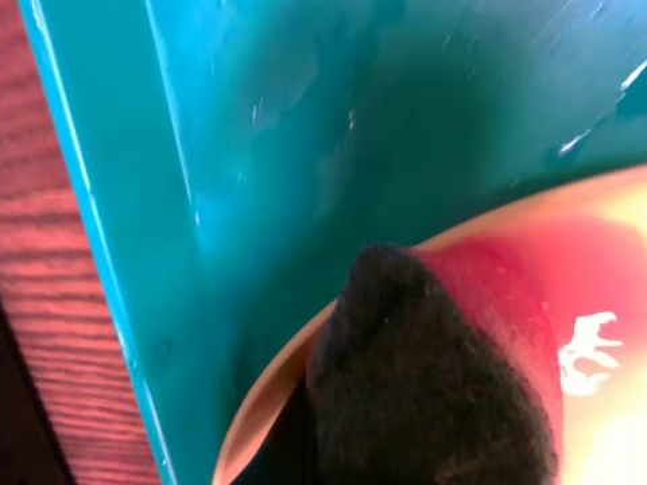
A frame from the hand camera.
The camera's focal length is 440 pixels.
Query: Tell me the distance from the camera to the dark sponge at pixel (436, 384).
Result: It's about 2.3 in away.
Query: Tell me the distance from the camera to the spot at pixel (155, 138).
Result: It's about 3.4 in away.
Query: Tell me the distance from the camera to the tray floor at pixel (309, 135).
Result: It's about 3.3 in away.
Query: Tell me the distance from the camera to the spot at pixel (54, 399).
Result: It's about 5.1 in away.
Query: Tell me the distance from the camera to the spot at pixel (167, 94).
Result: It's about 3.5 in away.
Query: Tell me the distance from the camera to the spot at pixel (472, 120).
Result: It's about 3.0 in away.
